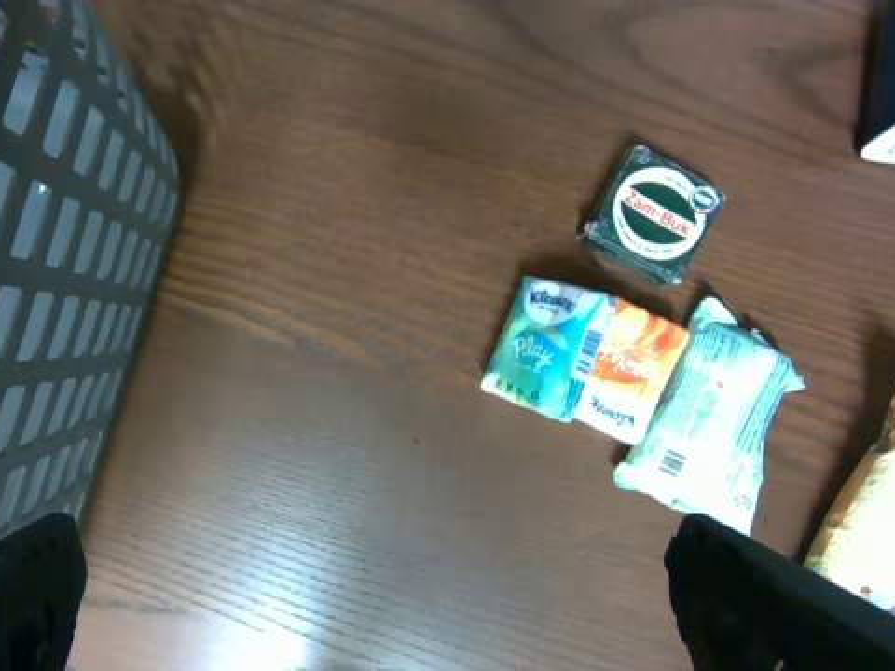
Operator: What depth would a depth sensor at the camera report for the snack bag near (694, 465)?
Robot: 34.7 centimetres
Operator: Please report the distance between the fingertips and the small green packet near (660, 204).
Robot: 33.4 centimetres
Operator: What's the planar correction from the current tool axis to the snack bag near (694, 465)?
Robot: 18.7 centimetres right / 14.7 centimetres down
